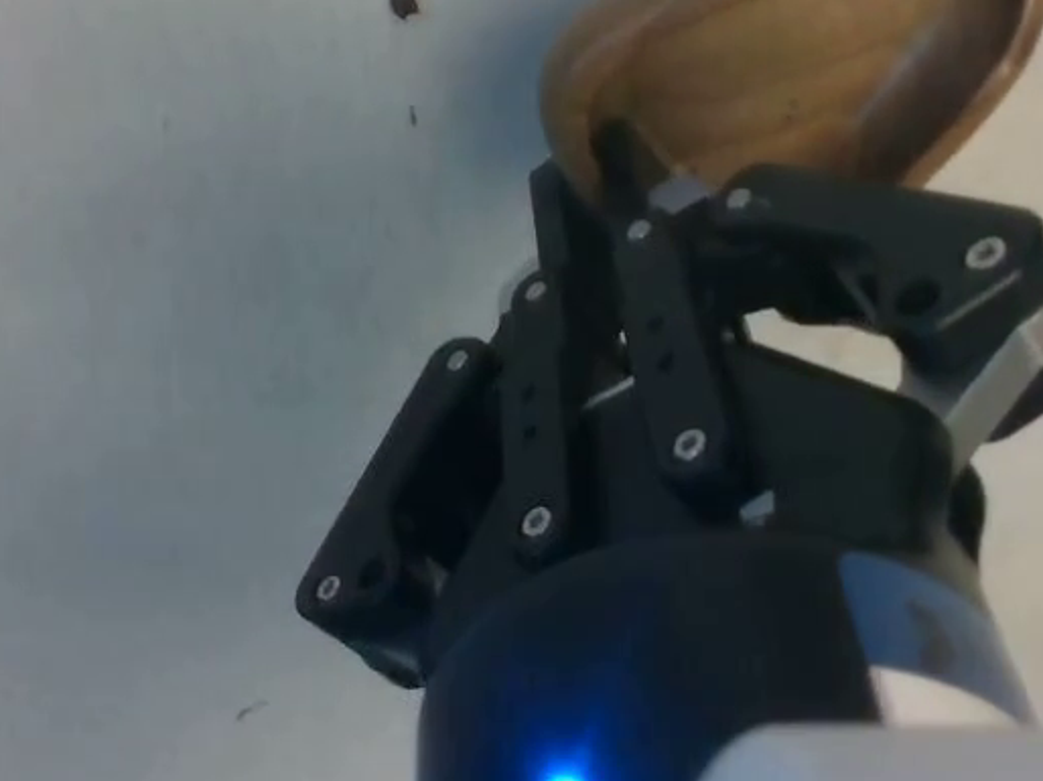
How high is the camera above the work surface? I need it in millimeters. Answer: approx. 261 mm
